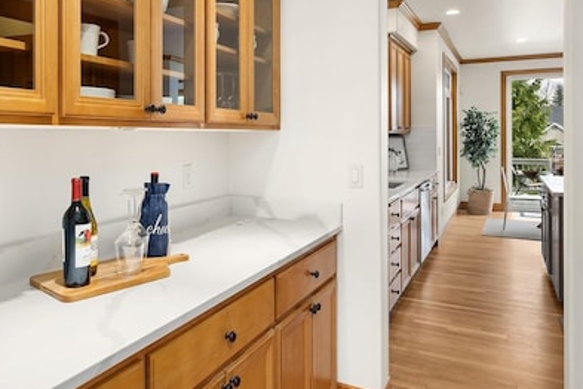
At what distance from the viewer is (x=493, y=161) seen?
27.5 ft

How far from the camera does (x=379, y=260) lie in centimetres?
242

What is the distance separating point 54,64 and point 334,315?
1746 mm

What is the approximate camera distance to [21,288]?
1391 millimetres

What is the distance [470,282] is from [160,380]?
3814 mm

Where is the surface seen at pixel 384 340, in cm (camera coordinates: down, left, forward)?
(70, -44, 252)

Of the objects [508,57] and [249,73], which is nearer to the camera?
[249,73]

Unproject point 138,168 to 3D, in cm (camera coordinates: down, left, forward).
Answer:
(-11, 65, 203)

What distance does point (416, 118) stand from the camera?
583 centimetres

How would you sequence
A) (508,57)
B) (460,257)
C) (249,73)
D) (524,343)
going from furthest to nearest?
(508,57)
(460,257)
(524,343)
(249,73)

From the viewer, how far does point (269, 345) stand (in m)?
1.76

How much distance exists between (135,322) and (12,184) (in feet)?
2.22

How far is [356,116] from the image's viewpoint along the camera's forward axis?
2.36 m

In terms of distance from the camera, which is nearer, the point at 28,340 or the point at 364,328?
the point at 28,340

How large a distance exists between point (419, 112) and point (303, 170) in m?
3.67

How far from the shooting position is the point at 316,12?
7.82 feet

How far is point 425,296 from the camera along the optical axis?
415 cm

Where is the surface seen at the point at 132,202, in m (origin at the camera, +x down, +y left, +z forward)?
(0.03, 0.58, 1.76)

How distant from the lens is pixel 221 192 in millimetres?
2638

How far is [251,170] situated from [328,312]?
82cm

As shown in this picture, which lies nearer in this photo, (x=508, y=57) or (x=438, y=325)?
(x=438, y=325)

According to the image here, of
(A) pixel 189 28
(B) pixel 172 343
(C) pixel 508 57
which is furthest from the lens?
(C) pixel 508 57

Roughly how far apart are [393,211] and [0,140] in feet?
8.55
